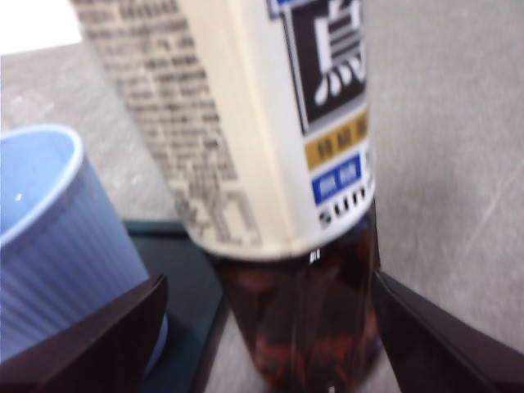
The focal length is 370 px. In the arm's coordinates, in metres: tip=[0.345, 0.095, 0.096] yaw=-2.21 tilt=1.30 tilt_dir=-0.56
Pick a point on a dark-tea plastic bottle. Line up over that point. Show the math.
Dark-tea plastic bottle: at (270, 164)
Spot straight below the gripper: (287, 322)
Gap right in the image ≈ 0.014 m, ignoring height (the point only appears left of the landing spot because of the viewpoint)
Gap up in the image ≈ -0.010 m, ignoring height (the point only appears above the landing spot because of the viewpoint)
Image right, in the arm's axes = (cos(yaw), sin(yaw)) = (cos(-2.21), sin(-2.21)) = (-0.597, -0.803)
Image up, in the arm's axes = (-sin(yaw), cos(yaw)) = (0.803, -0.597)
Move = gap right * image right + gap up * image up = 0.014 * (-0.597, -0.803) + (-0.010) * (0.803, -0.597) = (-0.016, -0.005) m
Goal = tip + move = (0.345, 0.095) + (-0.016, -0.005) = (0.329, 0.090) m
Length of the move = sqrt((-0.016)^2 + (-0.005)^2) = 0.017 m
Lined up already (within 0.02 m)? 0.017 < 0.02, so yes
